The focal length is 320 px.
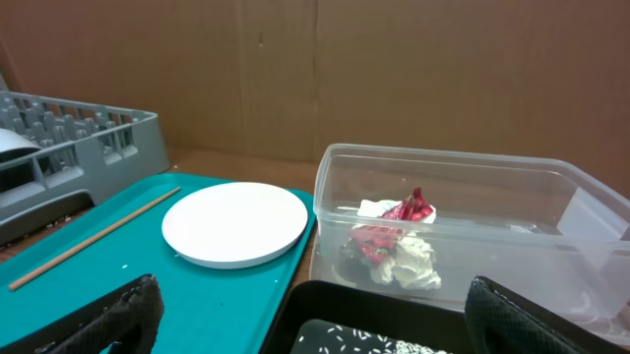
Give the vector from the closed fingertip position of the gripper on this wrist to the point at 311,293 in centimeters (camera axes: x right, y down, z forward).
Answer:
(0.0, 7.4, 19.8)

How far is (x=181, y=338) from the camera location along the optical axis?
28.0 centimetres

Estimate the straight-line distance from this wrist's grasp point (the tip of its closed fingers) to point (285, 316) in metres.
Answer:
0.197

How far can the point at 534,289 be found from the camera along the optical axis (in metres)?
0.296

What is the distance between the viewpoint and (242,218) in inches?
17.52

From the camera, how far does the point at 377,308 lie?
0.283m

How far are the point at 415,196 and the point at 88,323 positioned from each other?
37.6cm

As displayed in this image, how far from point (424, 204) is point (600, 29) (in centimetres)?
36.5

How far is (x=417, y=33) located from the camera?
0.507 meters

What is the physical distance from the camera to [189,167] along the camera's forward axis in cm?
61.4

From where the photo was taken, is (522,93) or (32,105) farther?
(32,105)

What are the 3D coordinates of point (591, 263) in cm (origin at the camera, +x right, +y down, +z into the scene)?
(24.2, 7.6, 27.4)

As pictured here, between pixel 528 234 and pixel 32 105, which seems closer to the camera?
pixel 528 234

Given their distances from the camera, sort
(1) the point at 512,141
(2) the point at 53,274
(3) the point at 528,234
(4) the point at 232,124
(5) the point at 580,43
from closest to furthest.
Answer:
(3) the point at 528,234
(2) the point at 53,274
(5) the point at 580,43
(1) the point at 512,141
(4) the point at 232,124

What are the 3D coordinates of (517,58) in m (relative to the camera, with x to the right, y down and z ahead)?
(0.317, -0.181, 0.488)

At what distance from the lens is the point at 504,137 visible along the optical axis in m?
0.542

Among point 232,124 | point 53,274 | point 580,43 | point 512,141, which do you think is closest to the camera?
point 53,274

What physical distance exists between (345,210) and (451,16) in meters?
0.340

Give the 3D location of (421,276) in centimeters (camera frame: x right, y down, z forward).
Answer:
(10.6, 9.8, 30.7)

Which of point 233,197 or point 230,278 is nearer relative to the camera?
point 230,278

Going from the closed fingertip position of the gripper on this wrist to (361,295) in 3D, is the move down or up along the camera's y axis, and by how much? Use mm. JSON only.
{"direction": "down", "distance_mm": 72}

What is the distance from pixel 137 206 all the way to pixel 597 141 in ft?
2.391

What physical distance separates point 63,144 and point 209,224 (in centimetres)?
22.7

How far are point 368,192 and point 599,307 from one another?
0.886 feet

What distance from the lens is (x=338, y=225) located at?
0.962ft

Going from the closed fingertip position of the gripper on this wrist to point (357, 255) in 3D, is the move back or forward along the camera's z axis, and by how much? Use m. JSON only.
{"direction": "forward", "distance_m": 0.215}

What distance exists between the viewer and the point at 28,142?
1.312 ft
